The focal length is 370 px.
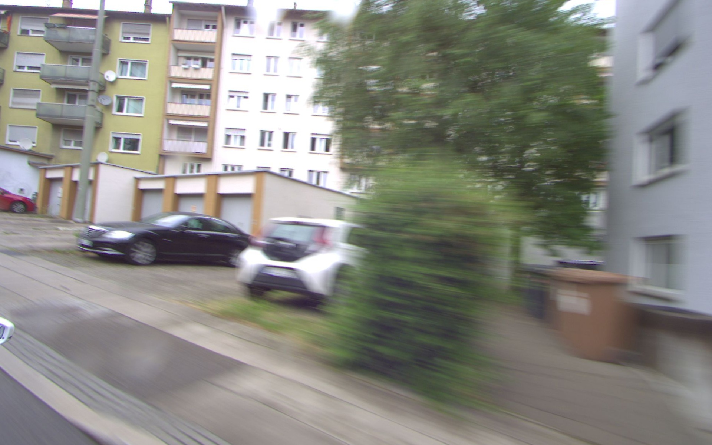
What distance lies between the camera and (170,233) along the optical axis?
9583mm

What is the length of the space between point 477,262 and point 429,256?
0.44m

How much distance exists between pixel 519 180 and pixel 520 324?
4.63 metres

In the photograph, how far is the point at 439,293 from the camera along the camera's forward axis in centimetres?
326

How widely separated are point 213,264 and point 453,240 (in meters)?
10.3

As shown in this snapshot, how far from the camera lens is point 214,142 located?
27566 millimetres

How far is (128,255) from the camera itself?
8.75m

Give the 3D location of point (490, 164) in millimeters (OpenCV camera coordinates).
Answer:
(3067, -1508, 8476)

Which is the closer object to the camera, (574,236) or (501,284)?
(501,284)

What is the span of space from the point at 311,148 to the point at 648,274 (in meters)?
22.7

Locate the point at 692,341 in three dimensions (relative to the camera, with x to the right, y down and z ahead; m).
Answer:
(3.39, 1.06, 3.70)

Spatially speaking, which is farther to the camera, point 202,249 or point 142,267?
point 202,249

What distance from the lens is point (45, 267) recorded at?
698cm

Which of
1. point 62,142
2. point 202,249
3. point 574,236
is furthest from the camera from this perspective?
point 62,142

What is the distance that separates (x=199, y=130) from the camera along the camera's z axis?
93.0 feet

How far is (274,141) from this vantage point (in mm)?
27539

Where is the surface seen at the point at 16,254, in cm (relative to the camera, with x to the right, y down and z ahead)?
(-743, 45, 796)

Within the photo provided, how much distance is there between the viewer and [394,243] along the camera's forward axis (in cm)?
340

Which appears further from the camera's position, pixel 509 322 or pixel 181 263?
pixel 181 263

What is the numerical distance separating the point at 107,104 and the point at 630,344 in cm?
3362

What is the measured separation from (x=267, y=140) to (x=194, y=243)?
741 inches

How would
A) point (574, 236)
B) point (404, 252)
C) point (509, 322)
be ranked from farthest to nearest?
point (574, 236)
point (509, 322)
point (404, 252)

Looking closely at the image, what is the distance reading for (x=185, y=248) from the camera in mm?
9988
